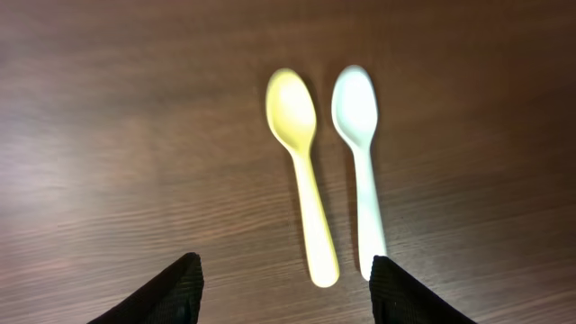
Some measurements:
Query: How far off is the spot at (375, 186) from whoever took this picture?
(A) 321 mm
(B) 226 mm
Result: (B) 226 mm
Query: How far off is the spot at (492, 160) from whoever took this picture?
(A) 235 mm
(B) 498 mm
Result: (A) 235 mm
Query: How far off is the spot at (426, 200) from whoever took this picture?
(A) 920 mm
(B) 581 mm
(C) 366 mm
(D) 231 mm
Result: (D) 231 mm
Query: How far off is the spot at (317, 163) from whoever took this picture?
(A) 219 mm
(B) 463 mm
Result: (A) 219 mm
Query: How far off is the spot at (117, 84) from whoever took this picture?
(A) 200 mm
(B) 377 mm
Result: (A) 200 mm
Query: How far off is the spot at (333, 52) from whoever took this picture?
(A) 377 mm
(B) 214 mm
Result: (B) 214 mm
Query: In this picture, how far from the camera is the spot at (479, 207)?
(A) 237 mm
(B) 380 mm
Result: (A) 237 mm
